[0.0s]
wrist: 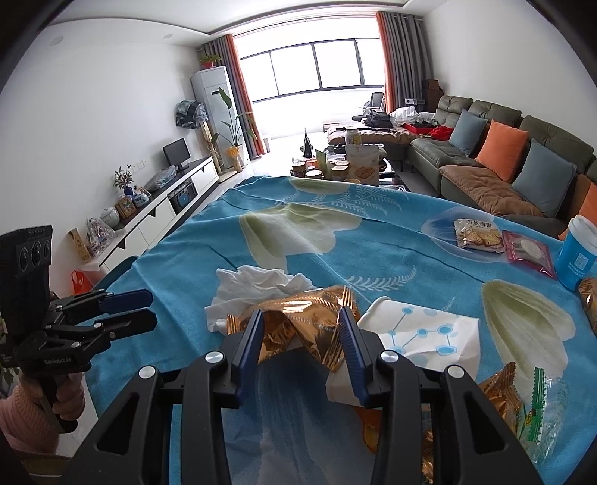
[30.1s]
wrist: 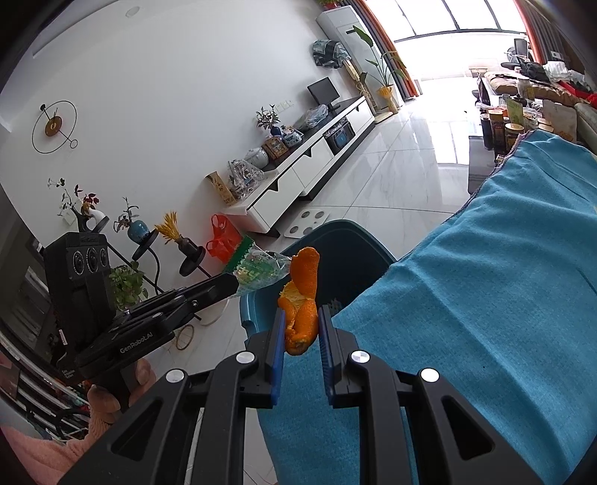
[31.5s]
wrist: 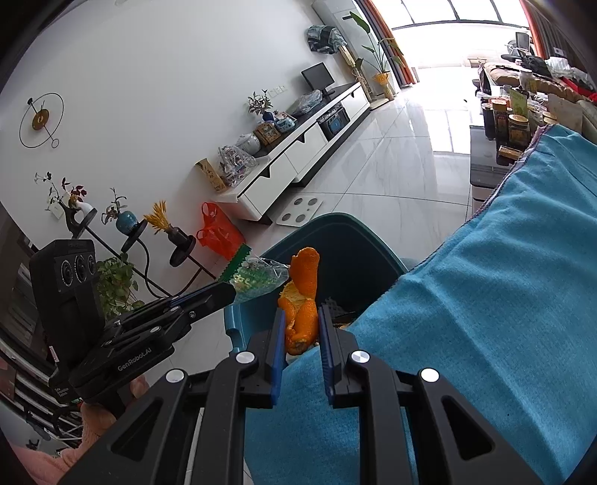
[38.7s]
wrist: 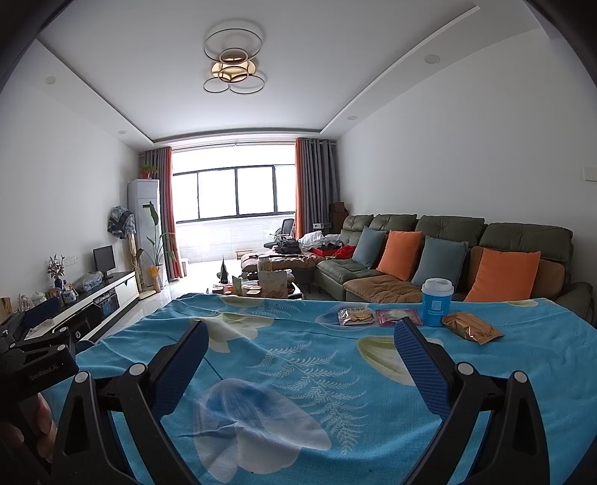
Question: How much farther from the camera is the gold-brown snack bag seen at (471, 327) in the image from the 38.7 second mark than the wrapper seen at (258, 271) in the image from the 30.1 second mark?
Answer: 8.7 cm.

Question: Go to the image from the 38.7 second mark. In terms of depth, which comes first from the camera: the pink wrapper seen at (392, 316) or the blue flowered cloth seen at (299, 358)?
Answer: The blue flowered cloth.

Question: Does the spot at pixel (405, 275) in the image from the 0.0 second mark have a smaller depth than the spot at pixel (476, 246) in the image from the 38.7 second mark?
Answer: Yep.

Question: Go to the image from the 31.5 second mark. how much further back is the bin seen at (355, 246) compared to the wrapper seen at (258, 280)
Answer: About 8.9 cm.

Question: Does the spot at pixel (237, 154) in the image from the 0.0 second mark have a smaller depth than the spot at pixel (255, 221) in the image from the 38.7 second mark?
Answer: Yep.

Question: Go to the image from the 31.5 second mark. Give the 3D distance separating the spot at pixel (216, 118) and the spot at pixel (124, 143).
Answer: About 72.8 cm.

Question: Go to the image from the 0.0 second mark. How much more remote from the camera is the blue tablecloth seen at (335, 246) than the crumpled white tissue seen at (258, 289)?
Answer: About 5.8 cm.

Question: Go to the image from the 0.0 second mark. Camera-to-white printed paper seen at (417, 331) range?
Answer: About 10.2 cm.

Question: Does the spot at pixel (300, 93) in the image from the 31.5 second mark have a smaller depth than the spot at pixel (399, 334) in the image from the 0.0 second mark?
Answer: Nope.

